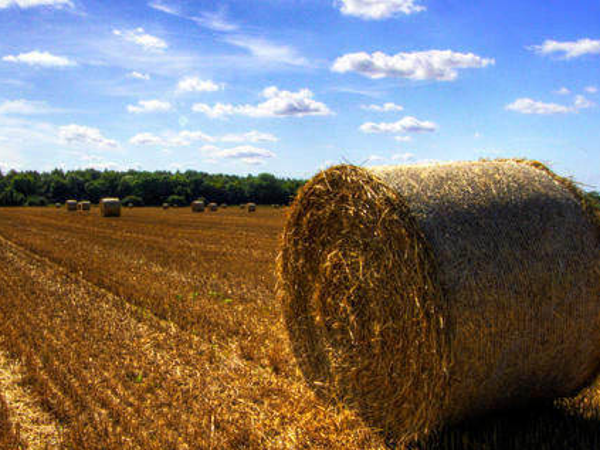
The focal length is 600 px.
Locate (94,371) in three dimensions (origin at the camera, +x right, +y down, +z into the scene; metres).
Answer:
(-2.30, 1.62, 6.38)

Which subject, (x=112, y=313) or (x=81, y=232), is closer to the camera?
(x=112, y=313)

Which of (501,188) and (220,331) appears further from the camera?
(220,331)

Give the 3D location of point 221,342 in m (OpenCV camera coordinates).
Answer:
(-1.07, 1.55, 7.76)

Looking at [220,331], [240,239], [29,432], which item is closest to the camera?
[29,432]

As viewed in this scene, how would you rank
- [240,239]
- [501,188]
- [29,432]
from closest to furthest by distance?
[29,432], [501,188], [240,239]

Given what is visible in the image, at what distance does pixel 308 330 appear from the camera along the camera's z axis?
6.57 m

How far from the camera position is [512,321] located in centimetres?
512

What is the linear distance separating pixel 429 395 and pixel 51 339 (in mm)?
4963

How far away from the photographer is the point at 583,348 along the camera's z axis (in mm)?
5598

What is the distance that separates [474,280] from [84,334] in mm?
5277

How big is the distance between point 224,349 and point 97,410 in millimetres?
2354

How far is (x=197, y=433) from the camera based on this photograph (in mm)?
4914

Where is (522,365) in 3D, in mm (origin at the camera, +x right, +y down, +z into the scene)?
(1789, 1165, 5252)

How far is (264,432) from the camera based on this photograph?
16.8 ft

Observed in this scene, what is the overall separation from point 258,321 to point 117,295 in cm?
315

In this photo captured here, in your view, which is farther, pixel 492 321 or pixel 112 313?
pixel 112 313

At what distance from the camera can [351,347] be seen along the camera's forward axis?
590 cm

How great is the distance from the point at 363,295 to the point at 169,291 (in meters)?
6.13

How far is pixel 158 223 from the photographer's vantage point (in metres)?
34.4

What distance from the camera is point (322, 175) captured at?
6.40 m

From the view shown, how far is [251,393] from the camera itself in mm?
6037

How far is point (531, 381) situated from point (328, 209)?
238cm
